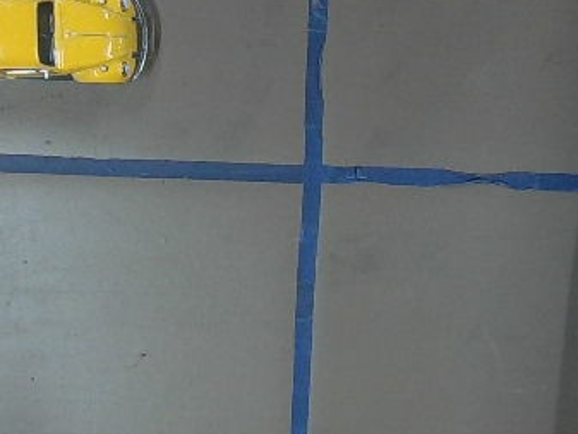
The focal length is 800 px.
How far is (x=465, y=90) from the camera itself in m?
0.439

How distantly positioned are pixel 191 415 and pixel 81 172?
0.513 feet

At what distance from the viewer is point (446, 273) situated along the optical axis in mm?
455

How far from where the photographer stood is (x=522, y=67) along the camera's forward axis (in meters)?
0.437

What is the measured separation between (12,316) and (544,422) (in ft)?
1.044

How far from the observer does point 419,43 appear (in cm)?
43.4

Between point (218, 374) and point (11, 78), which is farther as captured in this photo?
point (218, 374)

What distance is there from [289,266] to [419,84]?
0.123m

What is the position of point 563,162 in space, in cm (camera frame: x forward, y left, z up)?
(44.6, -15.1, 3.0)

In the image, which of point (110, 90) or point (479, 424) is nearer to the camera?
point (110, 90)

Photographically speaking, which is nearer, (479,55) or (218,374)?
(479,55)

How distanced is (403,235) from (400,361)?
7.4 centimetres

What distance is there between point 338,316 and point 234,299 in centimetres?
6.1

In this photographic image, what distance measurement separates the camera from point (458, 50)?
0.435 m

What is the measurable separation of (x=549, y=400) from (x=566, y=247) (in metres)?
0.092

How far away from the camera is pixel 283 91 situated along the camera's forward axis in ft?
1.436

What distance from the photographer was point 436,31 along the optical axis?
433 mm

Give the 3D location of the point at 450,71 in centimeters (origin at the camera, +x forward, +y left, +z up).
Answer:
(43.7, -8.7, 7.8)

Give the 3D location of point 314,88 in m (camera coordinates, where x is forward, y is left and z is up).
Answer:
(0.437, -0.014, 0.070)

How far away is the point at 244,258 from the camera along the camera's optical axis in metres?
0.453

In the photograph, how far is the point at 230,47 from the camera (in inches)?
17.07
